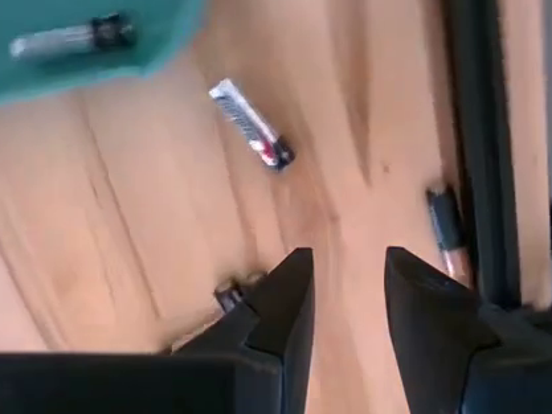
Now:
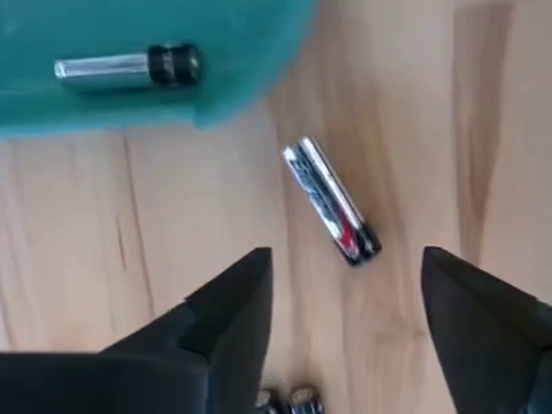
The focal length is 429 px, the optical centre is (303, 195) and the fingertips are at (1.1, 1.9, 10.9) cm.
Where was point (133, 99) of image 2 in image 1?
[82, 63]
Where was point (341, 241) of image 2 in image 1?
[264, 154]
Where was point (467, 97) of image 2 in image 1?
[342, 34]
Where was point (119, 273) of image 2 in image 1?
[97, 211]
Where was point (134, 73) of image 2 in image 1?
[79, 41]
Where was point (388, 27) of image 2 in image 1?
out of view
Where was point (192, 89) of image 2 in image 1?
[129, 50]
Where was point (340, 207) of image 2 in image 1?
[260, 128]
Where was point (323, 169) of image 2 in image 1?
[243, 102]
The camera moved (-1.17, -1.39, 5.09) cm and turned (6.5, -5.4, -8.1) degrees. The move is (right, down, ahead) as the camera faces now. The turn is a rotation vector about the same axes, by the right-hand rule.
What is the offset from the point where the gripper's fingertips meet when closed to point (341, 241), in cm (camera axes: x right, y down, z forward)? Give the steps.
Same point in image 1: (264, 154)
Lens distortion: small
Corrected for the turn = (264, 154) rotated by (-6.5, 5.4, 8.1) degrees = (307, 201)
Shift in y = 201 - 241 = -40 px
Pixels from centre = 201 - 195 = 6 px
Depth = (focal length * move down - pixels from centre * move ahead) / shift = (429 * (-1.39) - 6 * 5.09) / (-40) = (-596.31 - 30.54) / (-40) = -626.85 / (-40) = 15.7 cm
Right of the camera = (x - centre x) * depth / focal length = (341 - 303) * 15.7 / 429 = 1.4 cm
Down from the camera = (y - centre y) * depth / focal length = (241 - 195) * 15.7 / 429 = 1.7 cm
From the fingertips = (right, down, depth) - fingertips = (1.4, 1.7, 15.7) - (1.1, 1.9, 10.9) = (0.3, -0.2, 4.8) cm
Is that point where the fingertips would close? no
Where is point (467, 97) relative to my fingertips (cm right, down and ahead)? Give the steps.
Same point in image 1: (342, 34)
Lens distortion: small
Corrected for the turn = (342, 34) rotated by (-6.5, 5.4, 8.1) degrees = (400, 95)
Shift in x = 400 - 467 = -67 px
Pixels from centre = 400 - 303 = 97 px
Depth = (focal length * move right - pixels from centre * move ahead) / shift = (429 * (-1.17) - 97 * 5.09) / (-67) = (-501.93 - 493.73) / (-67) = -995.66 / (-67) = 14.9 cm
Right of the camera = (x - centre x) * depth / focal length = (467 - 303) * 14.9 / 429 = 5.7 cm
Down from the camera = (y - centre y) * depth / focal length = (97 - 195) * 14.9 / 429 = -3.4 cm
From the fingertips = (right, down, depth) - fingertips = (5.7, -3.4, 14.9) - (1.1, 1.9, 10.9) = (4.6, -5.3, 4.0) cm
Is that point where the fingertips would close? no
